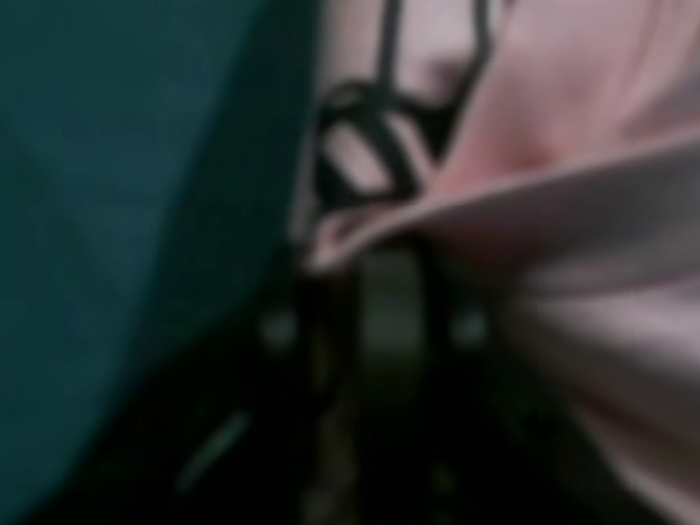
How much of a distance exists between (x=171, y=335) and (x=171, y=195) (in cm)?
2.9

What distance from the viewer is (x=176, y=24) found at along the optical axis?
0.581 ft

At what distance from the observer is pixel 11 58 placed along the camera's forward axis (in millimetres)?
176

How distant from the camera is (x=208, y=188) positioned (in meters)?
0.17

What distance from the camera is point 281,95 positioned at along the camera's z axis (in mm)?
176

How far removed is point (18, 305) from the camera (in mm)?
170

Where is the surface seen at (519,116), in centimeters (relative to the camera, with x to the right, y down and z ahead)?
(2.9, -2.4, 14.0)

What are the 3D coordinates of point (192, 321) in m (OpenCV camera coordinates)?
(-0.033, 0.013, 0.170)

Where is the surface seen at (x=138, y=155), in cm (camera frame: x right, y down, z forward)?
(-4.4, -2.2, 17.4)

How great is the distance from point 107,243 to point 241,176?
0.03 m

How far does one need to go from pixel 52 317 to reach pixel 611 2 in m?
0.12

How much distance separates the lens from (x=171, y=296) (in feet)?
0.56

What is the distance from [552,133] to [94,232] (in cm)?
9.5

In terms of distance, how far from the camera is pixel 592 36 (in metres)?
0.15

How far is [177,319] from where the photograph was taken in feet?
0.56

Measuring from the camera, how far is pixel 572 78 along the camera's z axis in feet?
0.47
